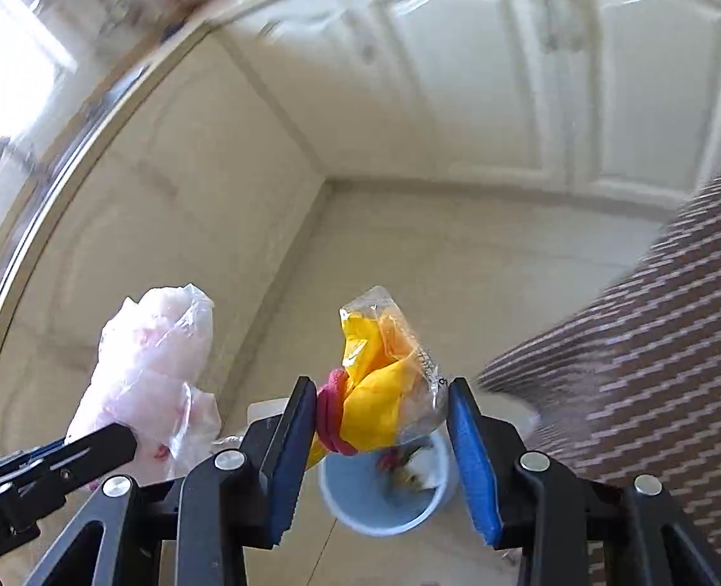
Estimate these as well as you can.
<question>The spot at pixel <315, 363> is how far from the spot at pixel <685, 422>, in mm?</question>
<answer>1014</answer>
<question>How far into the scene is the spot at pixel <685, 422>, counting from the camera, in mm?</question>
<answer>142</answer>
<question>is the spot at pixel <368, 2> more distant from the lens than the spot at pixel <457, 544>
Return a boolean.</question>
<answer>false</answer>
<question>how far away is the spot at pixel <209, 117> from the camera in this shot
(in mm)</question>
<answer>876</answer>
<question>Find the depth of the spot at pixel <315, 363>. (in mm)</question>
<answer>1101</answer>
<question>I'd like the distance from the camera to the spot at pixel <261, 234>. (in mm)</question>
<answer>1126</answer>
